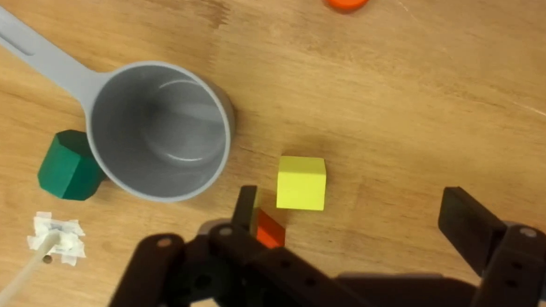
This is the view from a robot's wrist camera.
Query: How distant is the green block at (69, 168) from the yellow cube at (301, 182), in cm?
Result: 16 cm.
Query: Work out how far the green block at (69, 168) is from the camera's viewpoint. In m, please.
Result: 0.24 m.
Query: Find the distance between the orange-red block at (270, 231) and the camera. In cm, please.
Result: 26 cm.
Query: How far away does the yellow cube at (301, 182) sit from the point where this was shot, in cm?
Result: 24 cm.
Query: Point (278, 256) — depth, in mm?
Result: 94 mm.
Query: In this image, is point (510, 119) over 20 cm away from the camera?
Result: Yes.
